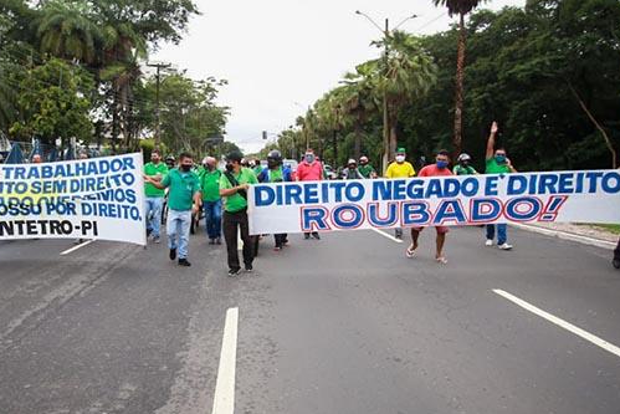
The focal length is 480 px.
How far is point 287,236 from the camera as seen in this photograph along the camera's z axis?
11.3 meters

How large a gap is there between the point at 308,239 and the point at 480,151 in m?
32.8

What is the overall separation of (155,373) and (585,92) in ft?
108

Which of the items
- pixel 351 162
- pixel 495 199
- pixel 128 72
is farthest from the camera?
pixel 128 72

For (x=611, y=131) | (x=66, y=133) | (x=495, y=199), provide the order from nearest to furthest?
(x=495, y=199) → (x=66, y=133) → (x=611, y=131)

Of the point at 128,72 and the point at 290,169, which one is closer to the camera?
the point at 290,169

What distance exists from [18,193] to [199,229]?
4.70m

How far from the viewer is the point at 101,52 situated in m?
34.3

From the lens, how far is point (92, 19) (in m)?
33.1

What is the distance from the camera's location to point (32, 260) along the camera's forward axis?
829 centimetres

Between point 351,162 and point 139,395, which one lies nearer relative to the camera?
point 139,395

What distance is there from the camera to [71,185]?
27.3ft

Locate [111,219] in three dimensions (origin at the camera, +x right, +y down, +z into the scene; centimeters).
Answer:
(-350, 21, 808)

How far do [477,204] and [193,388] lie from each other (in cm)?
657

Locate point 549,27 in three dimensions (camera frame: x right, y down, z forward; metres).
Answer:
(13.54, -10.23, 28.15)

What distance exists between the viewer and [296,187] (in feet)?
27.1

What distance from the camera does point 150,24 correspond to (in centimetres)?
4134

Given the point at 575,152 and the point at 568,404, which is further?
the point at 575,152

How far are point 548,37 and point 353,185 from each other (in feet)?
81.1

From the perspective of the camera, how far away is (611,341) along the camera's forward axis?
473 cm

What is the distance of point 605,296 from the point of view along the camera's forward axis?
6329 millimetres

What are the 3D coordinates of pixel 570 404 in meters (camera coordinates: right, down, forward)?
(1.79, 1.37, 3.49)

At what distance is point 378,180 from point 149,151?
4327 centimetres
